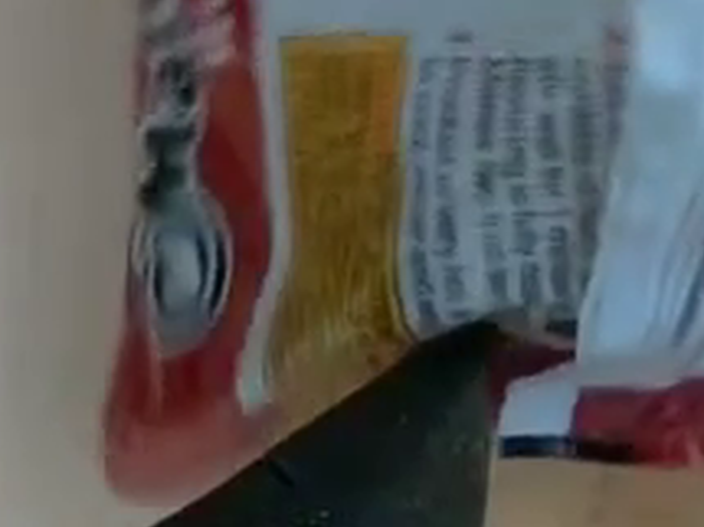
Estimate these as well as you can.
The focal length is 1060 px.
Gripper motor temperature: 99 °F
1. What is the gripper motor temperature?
The gripper motor temperature is 99 °F.
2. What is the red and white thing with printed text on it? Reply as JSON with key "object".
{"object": "packet"}
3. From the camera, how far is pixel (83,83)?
~5.1 inches
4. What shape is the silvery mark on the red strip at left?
A rounded oval
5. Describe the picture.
A blurry close-up shows a shiny red and white printed packet with a yellow-brown panel, with a dark angular shape in front of it and more red and white packaging to the right.
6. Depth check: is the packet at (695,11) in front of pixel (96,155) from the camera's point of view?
yep
